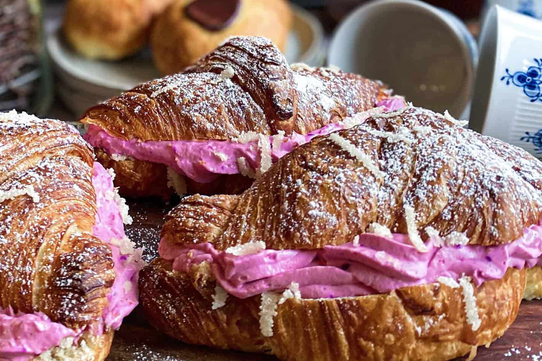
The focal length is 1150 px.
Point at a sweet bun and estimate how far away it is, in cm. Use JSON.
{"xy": [216, 21], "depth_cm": 61.5}
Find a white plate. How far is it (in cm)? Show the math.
Position in the image: (140, 66)
Edge pixels: (61, 80), (322, 38)
Size in pixels = √((322 − 61)² + (80 − 38)²) = 264 px
Actual size ≈ 14.9 cm
Depth = focal length × actual size ÷ size in pixels = 1150 × 14.9 ÷ 264 = 64.9 cm
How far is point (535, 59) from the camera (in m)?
0.473
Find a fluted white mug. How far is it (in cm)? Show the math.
Position in the image: (409, 51)
Edge pixels: (339, 25), (471, 76)
Size in pixels = √((471 − 339)² + (76 − 25)²) = 142 px
Actual size ≈ 6.8 cm
Depth = focal length × actual size ÷ size in pixels = 1150 × 6.8 ÷ 142 = 55.1 cm
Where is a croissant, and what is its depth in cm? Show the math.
Position in the image: (223, 118)
Edge pixels: (95, 151), (381, 83)
Size in pixels = √((381 − 95)² + (151 − 83)²) = 294 px
Actual size ≈ 11.9 cm
Depth = focal length × actual size ÷ size in pixels = 1150 × 11.9 ÷ 294 = 46.5 cm
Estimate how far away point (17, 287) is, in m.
0.390
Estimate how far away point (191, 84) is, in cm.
46.7
